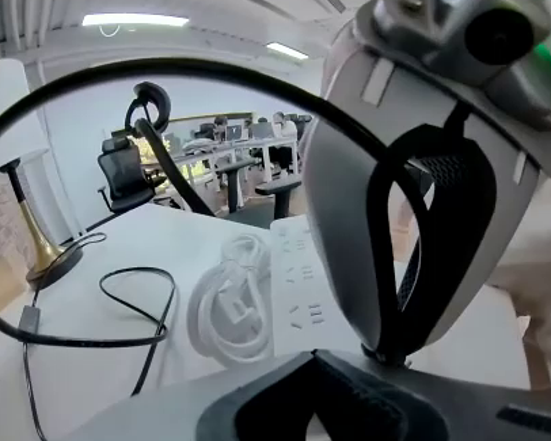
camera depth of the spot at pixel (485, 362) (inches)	3.1
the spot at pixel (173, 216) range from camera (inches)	17.0
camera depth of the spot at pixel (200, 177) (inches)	134.9
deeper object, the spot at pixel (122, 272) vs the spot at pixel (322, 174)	spot at pixel (122, 272)
